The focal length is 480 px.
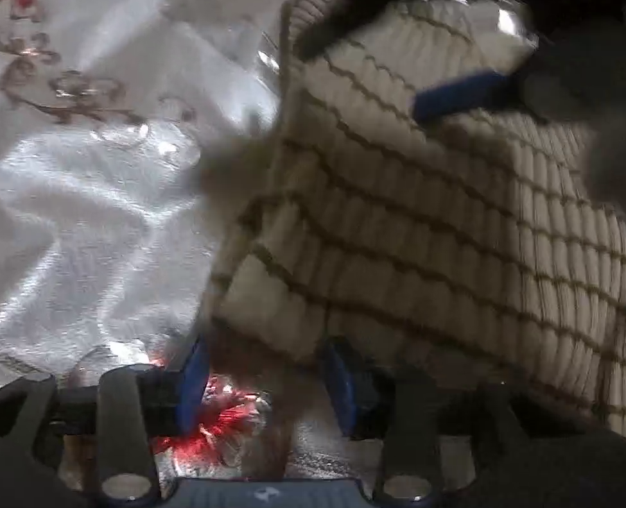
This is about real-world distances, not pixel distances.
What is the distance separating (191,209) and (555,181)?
205mm

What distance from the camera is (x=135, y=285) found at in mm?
172

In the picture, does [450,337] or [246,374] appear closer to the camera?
[246,374]

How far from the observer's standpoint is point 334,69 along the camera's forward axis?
9.11 inches

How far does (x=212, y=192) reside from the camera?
7.69 inches

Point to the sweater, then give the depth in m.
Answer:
(455, 226), 0.215 m

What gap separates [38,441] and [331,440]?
11.4 centimetres

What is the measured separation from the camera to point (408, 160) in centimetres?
22.3

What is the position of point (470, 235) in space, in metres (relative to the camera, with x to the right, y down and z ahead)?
(0.074, -0.008, 0.216)

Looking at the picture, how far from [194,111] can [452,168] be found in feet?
0.421

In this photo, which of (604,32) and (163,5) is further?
(163,5)

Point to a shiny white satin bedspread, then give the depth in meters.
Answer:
[57,187], 0.167 meters

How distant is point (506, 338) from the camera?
0.199m

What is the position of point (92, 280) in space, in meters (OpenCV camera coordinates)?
(-0.080, 0.010, 0.162)

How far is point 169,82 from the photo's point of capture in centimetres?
21.8

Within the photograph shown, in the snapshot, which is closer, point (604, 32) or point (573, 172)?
point (604, 32)

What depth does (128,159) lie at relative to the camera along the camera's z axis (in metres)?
0.187

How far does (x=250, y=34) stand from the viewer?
0.252m
